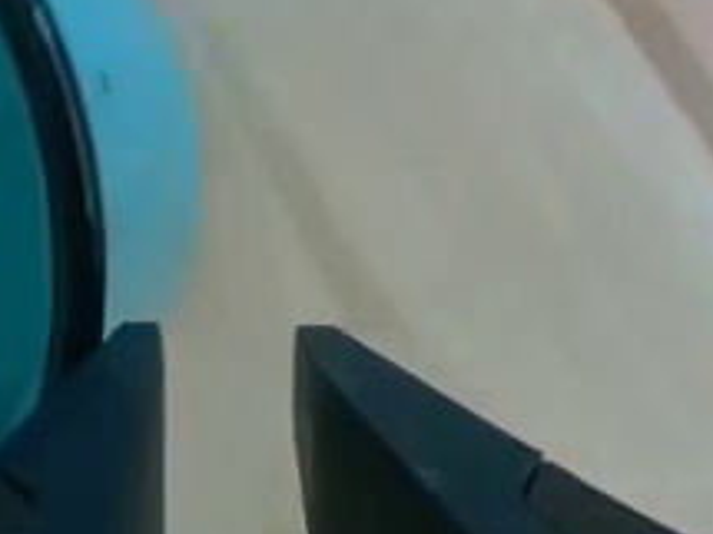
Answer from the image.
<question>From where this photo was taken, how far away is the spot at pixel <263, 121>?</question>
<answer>Around 196 mm</answer>
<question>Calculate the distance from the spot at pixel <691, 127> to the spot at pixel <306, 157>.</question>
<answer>Around 176 mm</answer>
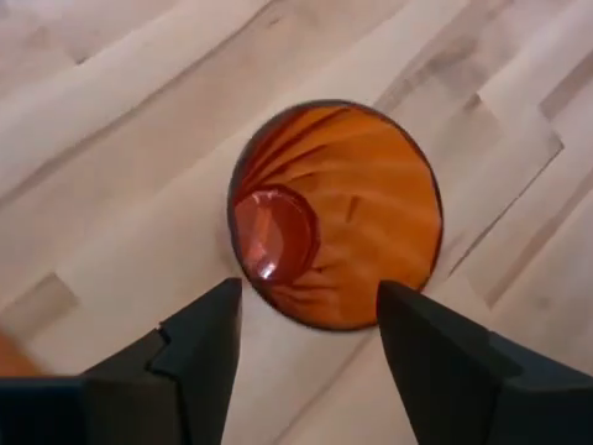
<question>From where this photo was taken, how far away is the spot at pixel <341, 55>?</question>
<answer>Around 351 mm</answer>
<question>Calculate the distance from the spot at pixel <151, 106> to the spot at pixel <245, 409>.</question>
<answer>Around 219 mm</answer>
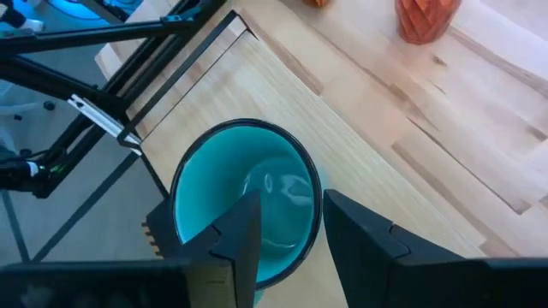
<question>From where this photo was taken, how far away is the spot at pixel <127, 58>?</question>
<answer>Around 592 mm</answer>
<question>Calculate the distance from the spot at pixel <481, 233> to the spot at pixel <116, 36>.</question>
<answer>Around 599 mm</answer>
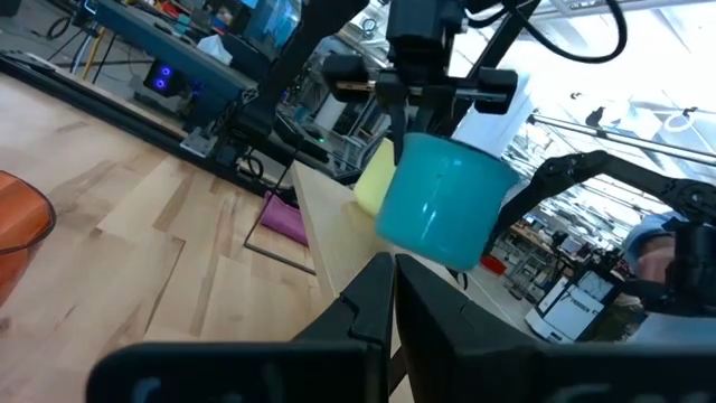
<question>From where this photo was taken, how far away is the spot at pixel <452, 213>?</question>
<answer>Around 294 mm</answer>
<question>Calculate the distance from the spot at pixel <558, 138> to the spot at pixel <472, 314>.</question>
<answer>Around 4810 mm</answer>
